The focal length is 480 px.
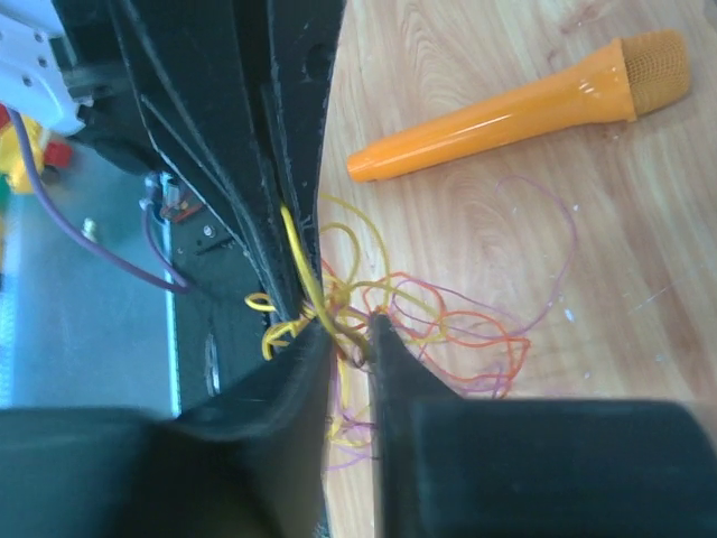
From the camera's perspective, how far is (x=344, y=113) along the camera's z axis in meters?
0.44

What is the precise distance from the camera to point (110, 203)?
2.009ft

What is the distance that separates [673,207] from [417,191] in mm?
175

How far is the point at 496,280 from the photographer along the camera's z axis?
331mm

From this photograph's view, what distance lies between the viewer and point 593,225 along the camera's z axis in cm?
30.3

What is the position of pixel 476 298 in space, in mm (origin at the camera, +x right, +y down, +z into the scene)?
(83, 21, 336)

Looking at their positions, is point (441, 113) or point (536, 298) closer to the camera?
point (536, 298)

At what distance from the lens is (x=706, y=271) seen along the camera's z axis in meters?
0.27

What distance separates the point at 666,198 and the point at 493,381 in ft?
0.51

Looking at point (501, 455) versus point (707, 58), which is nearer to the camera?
point (501, 455)

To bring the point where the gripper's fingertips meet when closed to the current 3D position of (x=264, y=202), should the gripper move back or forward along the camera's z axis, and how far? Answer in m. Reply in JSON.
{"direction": "back", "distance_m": 0.023}

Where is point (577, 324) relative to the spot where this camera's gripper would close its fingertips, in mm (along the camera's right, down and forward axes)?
(140, 18, 148)

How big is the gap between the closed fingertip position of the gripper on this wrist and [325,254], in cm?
27.0

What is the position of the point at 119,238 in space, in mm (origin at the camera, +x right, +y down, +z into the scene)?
(-290, -37, 587)

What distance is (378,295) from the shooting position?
0.38 metres

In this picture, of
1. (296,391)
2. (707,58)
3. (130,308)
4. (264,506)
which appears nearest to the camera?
(264,506)

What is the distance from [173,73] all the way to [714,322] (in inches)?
11.55

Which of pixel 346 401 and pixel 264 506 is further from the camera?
pixel 346 401

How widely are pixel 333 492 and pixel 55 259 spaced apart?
527 millimetres

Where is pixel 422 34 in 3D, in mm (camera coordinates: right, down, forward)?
(55, -200, 405)

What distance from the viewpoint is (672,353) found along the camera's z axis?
0.879ft

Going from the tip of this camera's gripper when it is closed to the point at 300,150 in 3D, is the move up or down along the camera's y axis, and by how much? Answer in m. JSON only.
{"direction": "up", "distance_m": 0.047}

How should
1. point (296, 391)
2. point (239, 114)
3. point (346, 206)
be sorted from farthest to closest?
1. point (346, 206)
2. point (239, 114)
3. point (296, 391)

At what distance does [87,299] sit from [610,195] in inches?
22.97

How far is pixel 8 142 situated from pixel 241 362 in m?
0.60

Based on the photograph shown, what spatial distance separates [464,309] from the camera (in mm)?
340

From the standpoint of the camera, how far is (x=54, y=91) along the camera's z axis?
358 mm
